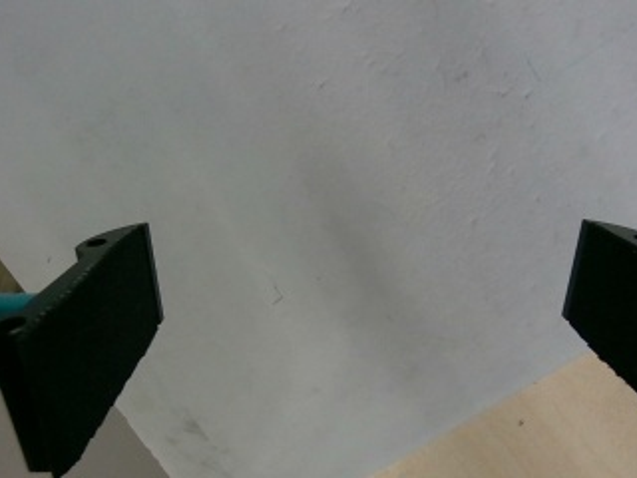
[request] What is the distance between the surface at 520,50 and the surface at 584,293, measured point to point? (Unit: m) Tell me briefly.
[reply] Approximately 0.134m.
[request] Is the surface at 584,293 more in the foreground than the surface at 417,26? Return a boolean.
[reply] True
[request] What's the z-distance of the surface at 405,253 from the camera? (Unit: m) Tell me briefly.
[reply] 0.199m, roughly.
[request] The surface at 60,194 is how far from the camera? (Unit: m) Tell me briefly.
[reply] Maybe 0.195m.
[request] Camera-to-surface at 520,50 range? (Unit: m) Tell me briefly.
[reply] Its depth is about 0.185m.
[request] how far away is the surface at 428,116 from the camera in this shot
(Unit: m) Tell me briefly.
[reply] It's roughly 0.189m from the lens.
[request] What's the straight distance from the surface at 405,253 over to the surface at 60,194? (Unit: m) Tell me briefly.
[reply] 0.159m or so.
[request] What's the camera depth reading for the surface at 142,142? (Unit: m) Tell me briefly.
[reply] Roughly 0.192m from the viewpoint.
